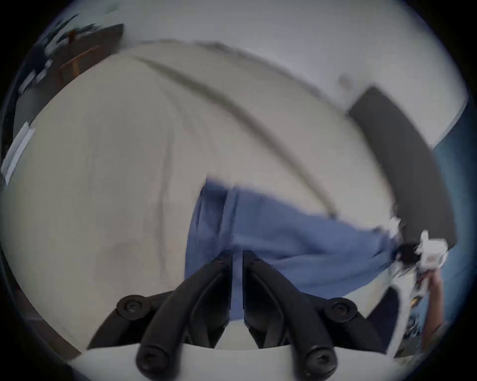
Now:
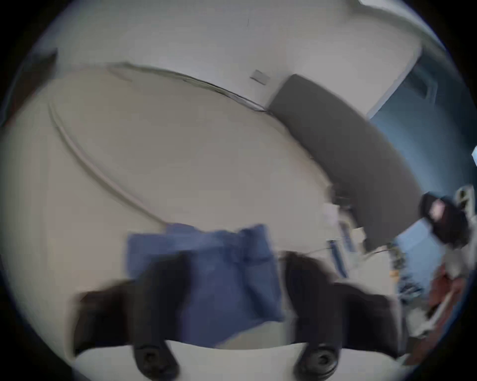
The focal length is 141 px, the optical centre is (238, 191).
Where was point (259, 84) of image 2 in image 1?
[344, 88]
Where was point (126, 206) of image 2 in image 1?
[321, 195]
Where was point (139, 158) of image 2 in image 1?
[312, 153]
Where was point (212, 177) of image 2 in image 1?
[350, 181]
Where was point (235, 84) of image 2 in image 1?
[324, 84]
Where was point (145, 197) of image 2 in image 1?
[329, 190]
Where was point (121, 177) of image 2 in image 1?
[309, 168]
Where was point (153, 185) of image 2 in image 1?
[329, 181]
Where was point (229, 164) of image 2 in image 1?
[353, 171]
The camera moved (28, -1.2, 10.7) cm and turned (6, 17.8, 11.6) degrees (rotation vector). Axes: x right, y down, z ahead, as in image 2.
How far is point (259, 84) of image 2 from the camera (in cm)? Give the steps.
Same point in image 1: (344, 88)
Lens distortion: too large to triangulate
Depth ≈ 107.0 cm
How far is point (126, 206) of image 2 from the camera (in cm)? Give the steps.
Same point in image 1: (321, 195)
Lens distortion: too large to triangulate
Depth ≈ 19.3 cm
